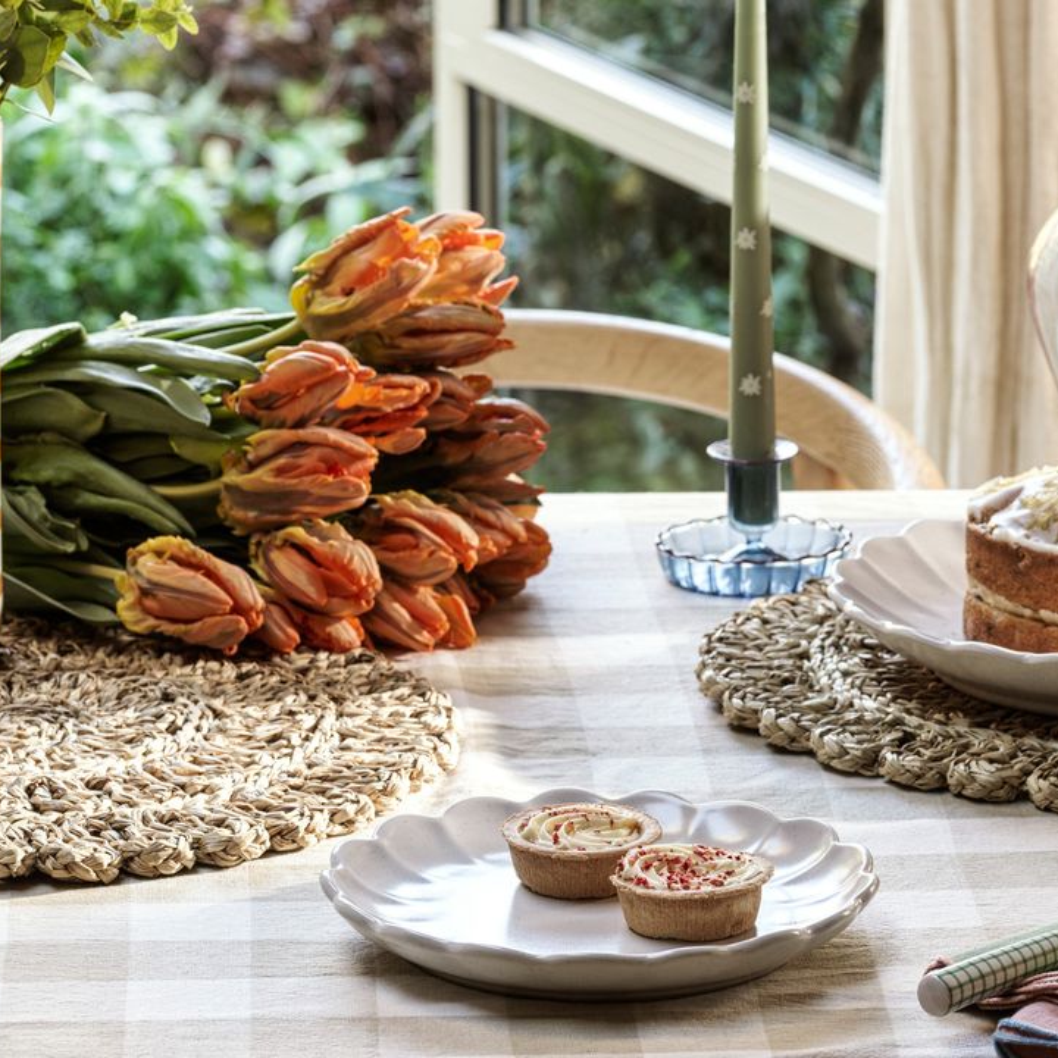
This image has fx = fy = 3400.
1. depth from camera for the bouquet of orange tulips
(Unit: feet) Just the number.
5.2
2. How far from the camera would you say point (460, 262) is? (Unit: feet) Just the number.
5.5
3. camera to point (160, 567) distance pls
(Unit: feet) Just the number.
5.2
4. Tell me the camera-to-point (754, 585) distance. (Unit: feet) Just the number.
5.7
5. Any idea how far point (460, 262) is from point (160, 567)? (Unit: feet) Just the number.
0.7
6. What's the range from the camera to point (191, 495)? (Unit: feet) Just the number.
5.3
